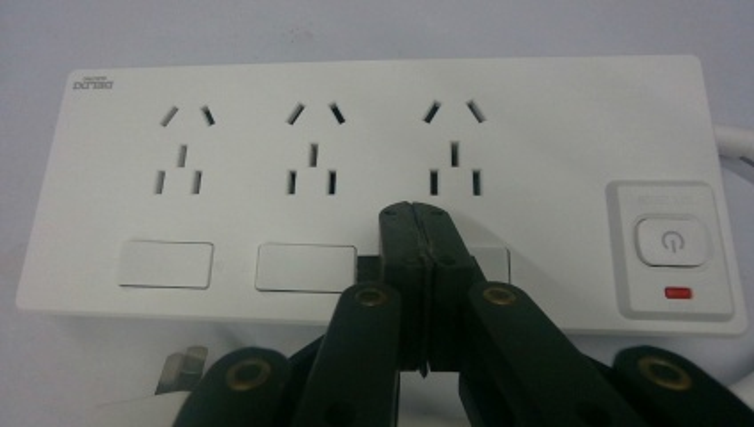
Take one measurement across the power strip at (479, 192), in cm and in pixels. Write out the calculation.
True span ~ 21.1 cm
Edges: (43, 185), (722, 196)
Span in pixels = sqrt((722 - 43)**2 + (196 - 185)**2) = 679 px
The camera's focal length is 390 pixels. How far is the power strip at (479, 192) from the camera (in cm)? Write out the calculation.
Distance = focal length * true span / span in pixels = 390 * 21.1 / 679 = 12.1 cm
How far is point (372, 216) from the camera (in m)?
0.116
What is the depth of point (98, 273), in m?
0.120
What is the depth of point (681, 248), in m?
0.105
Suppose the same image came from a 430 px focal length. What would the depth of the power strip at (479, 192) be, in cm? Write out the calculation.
Distance = focal length * true span / span in pixels = 430 * 21.1 / 679 = 13.4 cm
